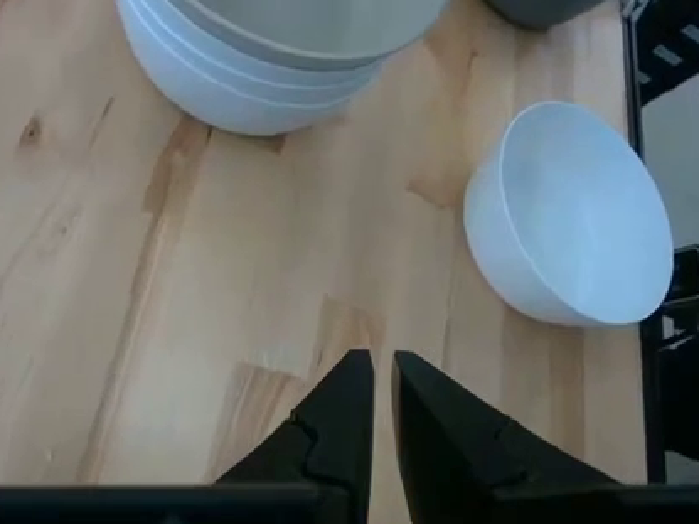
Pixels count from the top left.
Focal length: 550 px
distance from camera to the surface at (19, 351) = 238 mm
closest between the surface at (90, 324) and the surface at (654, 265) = the surface at (90, 324)
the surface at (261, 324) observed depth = 296 mm
